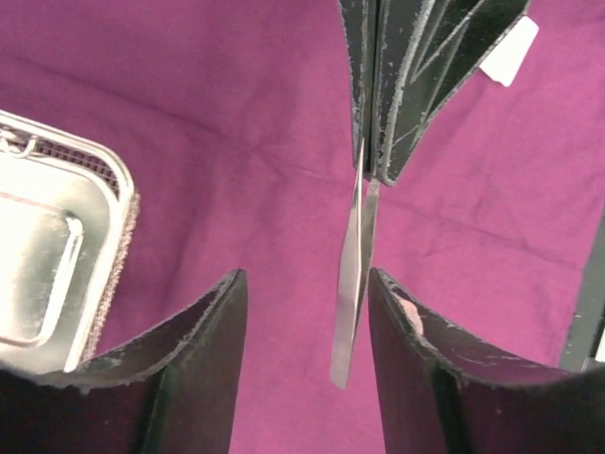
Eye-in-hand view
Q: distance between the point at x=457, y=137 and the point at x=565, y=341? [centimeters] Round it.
Approx. 19 centimeters.

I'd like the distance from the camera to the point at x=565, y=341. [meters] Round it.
Approx. 0.34 meters.

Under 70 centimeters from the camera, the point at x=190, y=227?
Yes.

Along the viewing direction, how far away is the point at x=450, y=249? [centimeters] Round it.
Approx. 32 centimeters.

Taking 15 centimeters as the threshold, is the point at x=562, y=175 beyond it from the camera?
Yes.

